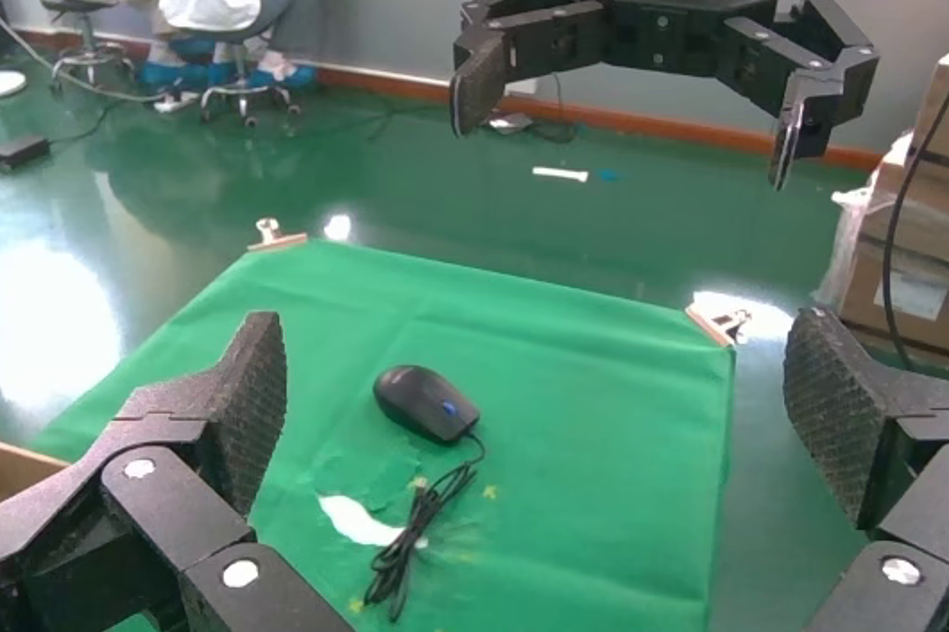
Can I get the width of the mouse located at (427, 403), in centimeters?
Looks like 5.7 cm.
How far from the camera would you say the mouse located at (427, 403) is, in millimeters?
Around 700 mm.
